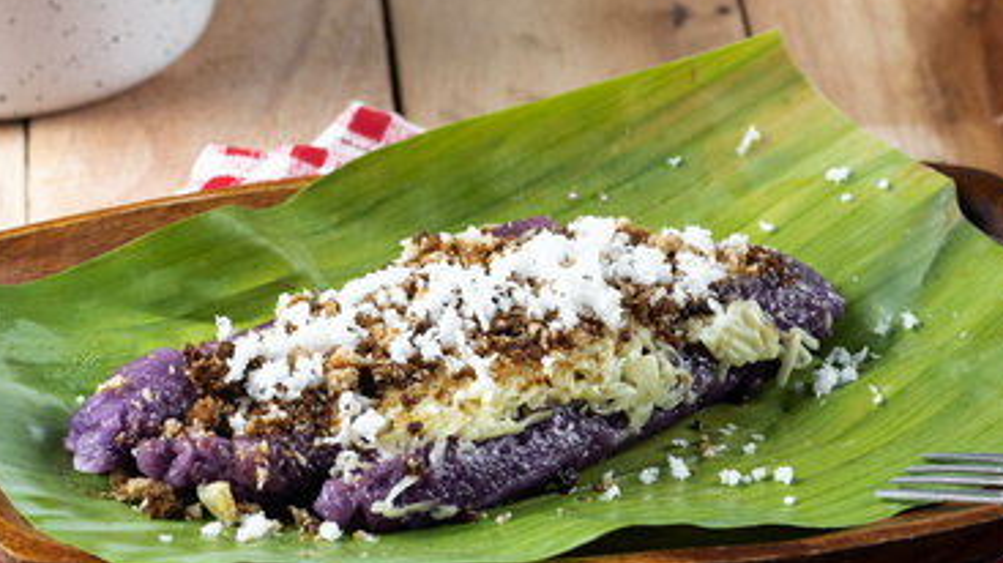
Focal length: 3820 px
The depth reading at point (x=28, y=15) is 80.4 centimeters.
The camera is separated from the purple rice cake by 68.2 centimeters.
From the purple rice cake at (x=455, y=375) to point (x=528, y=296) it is 2.5 centimeters.
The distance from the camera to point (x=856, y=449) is 68.9 centimeters.
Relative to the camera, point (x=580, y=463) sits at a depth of 68.2 centimeters.
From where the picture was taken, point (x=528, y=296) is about 69.8 centimeters away.
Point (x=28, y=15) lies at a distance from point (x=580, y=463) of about 18.5 centimeters.
